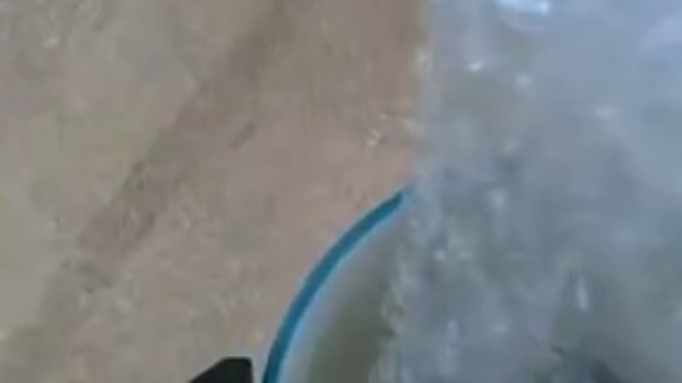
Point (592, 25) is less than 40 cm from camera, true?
Yes
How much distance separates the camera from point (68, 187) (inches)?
8.7 in
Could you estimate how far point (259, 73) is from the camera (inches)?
9.5 in
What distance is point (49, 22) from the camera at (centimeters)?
24.1 cm
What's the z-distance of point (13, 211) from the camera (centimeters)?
21.6 cm
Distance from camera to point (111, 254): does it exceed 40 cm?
No
